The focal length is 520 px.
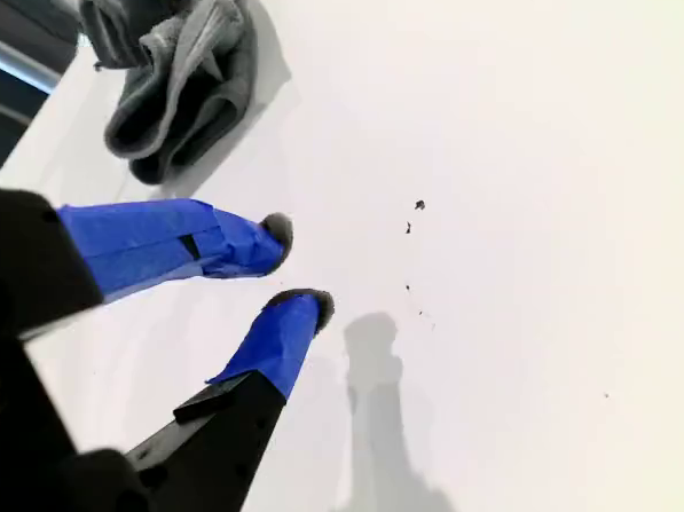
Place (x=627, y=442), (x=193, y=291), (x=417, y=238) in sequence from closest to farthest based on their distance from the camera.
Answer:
(x=627, y=442), (x=417, y=238), (x=193, y=291)

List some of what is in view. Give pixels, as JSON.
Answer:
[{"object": "towel", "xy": [177, 65]}]

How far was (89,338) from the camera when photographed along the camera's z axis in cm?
26.7

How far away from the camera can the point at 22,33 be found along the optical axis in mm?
1254

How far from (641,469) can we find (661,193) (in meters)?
0.06

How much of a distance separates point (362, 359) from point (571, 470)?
6.1 centimetres

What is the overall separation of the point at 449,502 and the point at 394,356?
38 millimetres

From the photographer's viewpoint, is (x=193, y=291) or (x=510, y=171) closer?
(x=510, y=171)

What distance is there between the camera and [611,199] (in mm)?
118

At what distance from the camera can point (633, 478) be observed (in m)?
0.10

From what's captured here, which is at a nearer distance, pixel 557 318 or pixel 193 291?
pixel 557 318

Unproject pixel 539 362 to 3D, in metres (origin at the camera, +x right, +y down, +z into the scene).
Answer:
(0.046, 0.025, 0.120)

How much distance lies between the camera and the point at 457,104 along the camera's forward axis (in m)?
0.15

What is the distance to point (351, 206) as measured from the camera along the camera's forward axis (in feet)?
0.56

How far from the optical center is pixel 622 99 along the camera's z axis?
4.83 inches

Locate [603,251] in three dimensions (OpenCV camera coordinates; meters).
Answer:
(0.059, -0.001, 0.117)

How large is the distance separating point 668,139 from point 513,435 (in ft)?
0.25

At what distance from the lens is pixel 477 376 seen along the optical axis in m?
0.13
